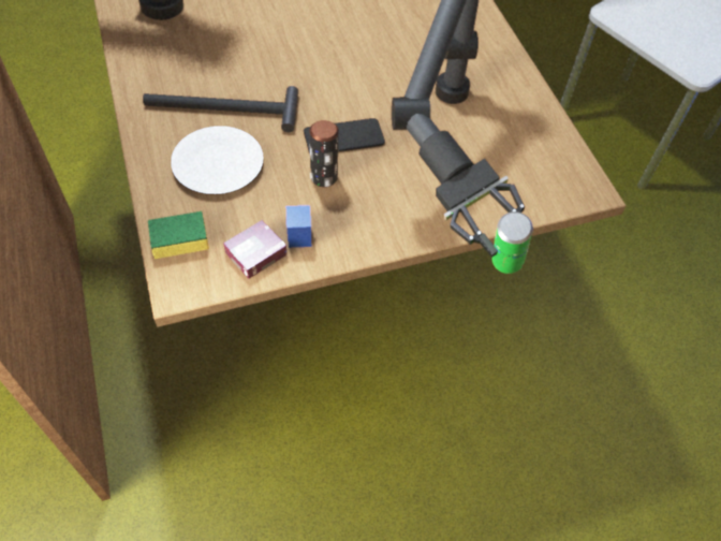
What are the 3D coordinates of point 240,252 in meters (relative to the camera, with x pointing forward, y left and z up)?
(1.293, 0.210, 0.031)

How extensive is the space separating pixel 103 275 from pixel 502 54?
1287 mm

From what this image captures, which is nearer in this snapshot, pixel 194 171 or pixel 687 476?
pixel 194 171

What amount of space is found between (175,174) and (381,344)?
0.873 m

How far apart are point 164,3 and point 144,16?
2.46 inches

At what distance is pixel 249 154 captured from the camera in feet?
4.761

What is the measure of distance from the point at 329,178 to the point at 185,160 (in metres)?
0.287

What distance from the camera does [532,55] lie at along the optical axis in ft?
9.169

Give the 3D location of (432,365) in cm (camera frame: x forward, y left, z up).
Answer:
(203.7, -20.2, -26.5)

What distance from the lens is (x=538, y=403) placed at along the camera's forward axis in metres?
1.985

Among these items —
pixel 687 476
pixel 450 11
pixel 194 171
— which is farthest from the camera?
pixel 687 476

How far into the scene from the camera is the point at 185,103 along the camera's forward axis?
1509 mm

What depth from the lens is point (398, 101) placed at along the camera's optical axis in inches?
48.47

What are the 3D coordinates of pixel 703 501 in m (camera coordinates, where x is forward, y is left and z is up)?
(1.849, -0.878, -0.592)

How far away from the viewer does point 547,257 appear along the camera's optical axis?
2262 mm

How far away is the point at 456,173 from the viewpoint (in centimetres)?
118.2

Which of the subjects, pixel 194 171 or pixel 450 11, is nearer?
pixel 450 11

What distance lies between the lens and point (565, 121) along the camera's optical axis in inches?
61.21

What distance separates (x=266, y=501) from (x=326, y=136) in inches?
37.94

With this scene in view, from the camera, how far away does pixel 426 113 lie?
1.230 meters

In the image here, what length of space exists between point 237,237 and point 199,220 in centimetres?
7.8

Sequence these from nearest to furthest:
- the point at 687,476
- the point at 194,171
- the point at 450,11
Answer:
the point at 450,11 → the point at 194,171 → the point at 687,476
